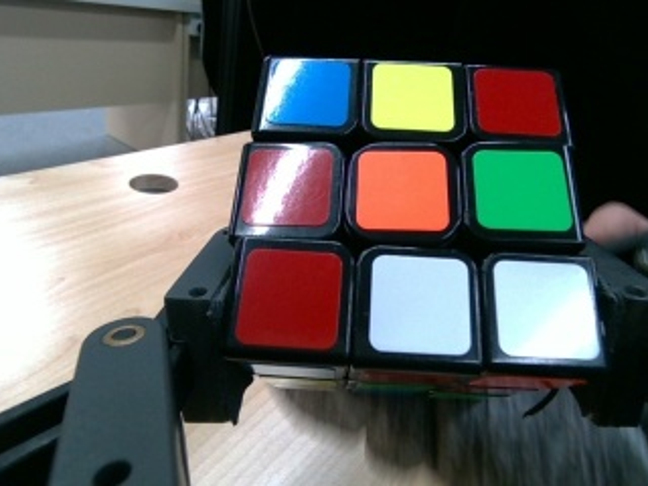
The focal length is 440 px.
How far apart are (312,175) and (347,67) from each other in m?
0.027

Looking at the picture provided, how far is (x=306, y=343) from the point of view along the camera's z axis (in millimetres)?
75

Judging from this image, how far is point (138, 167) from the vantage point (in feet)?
1.686

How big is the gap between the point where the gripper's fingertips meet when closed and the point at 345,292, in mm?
37

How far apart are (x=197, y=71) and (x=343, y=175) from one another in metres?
1.978

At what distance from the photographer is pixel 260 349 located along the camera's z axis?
0.248 feet

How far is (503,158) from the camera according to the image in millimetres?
84

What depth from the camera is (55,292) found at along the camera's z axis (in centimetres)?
31.7

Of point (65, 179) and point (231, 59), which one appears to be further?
point (231, 59)

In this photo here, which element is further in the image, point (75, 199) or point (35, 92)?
point (35, 92)

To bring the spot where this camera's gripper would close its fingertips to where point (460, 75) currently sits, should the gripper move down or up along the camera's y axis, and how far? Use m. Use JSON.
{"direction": "up", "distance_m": 0.043}

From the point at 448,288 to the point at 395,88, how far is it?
4.4cm

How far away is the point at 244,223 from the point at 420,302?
1.44 inches

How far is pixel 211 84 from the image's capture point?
1626 millimetres

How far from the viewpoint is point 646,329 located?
0.229 ft

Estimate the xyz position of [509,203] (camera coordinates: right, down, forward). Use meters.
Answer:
(0.035, -0.007, 0.081)

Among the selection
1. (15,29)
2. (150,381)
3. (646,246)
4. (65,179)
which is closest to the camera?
(150,381)

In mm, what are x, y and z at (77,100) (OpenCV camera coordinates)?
(-855, -498, 1572)

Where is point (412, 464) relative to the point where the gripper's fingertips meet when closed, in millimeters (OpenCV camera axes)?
(34, 118, 132)

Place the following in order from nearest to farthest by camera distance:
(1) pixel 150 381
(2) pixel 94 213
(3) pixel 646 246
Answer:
(1) pixel 150 381 < (3) pixel 646 246 < (2) pixel 94 213

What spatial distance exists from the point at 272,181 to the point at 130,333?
0.037 meters

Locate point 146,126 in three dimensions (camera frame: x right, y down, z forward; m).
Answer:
(-0.791, -0.522, 2.010)

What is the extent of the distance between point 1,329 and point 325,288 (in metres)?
0.289

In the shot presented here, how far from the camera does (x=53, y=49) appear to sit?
1449mm

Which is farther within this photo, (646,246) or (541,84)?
(646,246)

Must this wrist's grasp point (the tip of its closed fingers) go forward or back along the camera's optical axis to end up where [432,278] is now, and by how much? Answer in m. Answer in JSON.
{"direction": "back", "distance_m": 0.036}

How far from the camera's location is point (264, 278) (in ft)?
0.264
